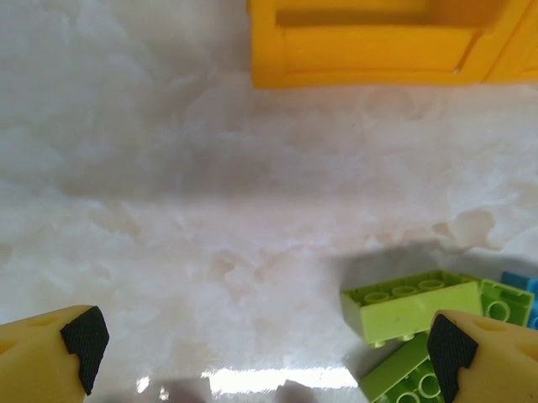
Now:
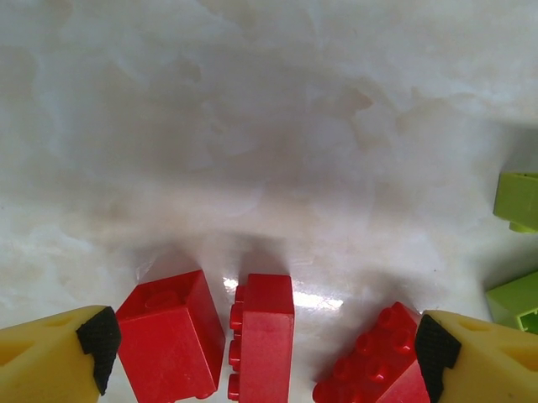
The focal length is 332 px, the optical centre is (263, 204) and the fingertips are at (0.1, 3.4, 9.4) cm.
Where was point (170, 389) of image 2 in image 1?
out of view
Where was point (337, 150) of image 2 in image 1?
[218, 303]
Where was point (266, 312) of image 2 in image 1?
out of view
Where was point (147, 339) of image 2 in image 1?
out of view
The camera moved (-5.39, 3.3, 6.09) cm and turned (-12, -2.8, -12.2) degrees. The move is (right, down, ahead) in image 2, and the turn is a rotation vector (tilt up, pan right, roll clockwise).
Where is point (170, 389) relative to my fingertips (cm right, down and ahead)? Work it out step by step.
Match in image 1: out of view, so can't triangulate
Depth by eye ≈ 12.6 cm
Right of the camera = (x − centre x) × depth / focal length = (170 − 263) × 12.6 / 332 = -3.5 cm
Down from the camera = (y − centre y) × depth / focal length = (389 − 204) × 12.6 / 332 = 7.0 cm
From the fingertips = (right, down, depth) − fingertips = (-3.5, 7.0, 12.6) − (0.1, 3.4, 9.4) = (-3.6, 3.6, 3.2) cm
Would the fingertips close on that exact spot? no
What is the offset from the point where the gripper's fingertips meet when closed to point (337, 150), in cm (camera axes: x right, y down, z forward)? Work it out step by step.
Match in image 1: (218, 303)
Lens distortion: small
Corrected for the turn = (218, 303) rotated by (12, 2.8, 12.2) degrees = (224, 221)
Shift in x = 224 − 337 = -113 px
Pixels from centre = 224 − 263 = -39 px
Depth = (focal length × move right − pixels from centre × move ahead) / shift = (332 × (-5.39) − (-39) × 6.09) / (-113) = (-1789.48 − (-237.51)) / (-113) = -1551.97 / (-113) = 13.7 cm
Right of the camera = (x − centre x) × depth / focal length = (337 − 263) × 13.7 / 332 = 3.1 cm
Down from the camera = (y − centre y) × depth / focal length = (150 − 204) × 13.7 / 332 = -2.2 cm
From the fingertips = (right, down, depth) − fingertips = (3.1, -2.2, 13.7) − (0.1, 3.4, 9.4) = (3.0, -5.6, 4.3) cm
Would the fingertips close on that exact spot? no
